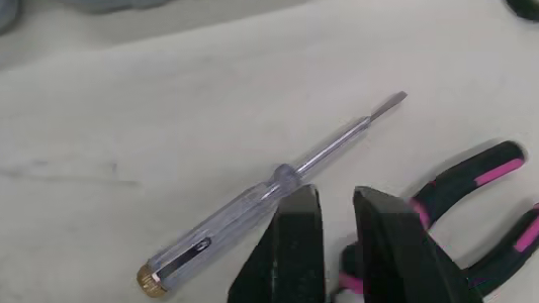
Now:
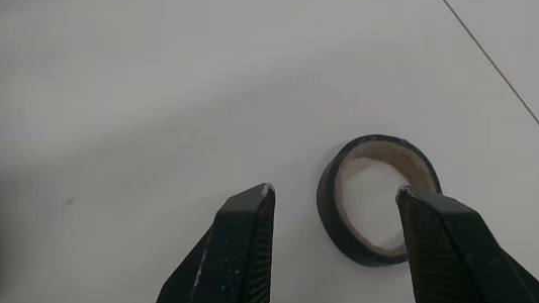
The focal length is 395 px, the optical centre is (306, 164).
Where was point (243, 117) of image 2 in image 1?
out of view
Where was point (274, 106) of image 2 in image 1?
out of view
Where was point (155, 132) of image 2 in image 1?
out of view
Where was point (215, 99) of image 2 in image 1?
out of view
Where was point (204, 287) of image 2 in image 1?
on the gripper
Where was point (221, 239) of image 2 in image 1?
on the gripper
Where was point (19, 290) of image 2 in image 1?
out of view
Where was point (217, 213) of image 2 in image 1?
on the gripper
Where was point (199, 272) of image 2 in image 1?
on the gripper
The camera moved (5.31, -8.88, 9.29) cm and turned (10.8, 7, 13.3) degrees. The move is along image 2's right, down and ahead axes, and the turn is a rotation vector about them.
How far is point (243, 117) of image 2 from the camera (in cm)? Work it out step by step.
In image 1: out of view, so can't triangulate
Estimated depth ~ 13.2 cm
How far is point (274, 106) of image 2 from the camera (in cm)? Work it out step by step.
In image 1: out of view, so can't triangulate
Estimated depth ~ 13.6 cm
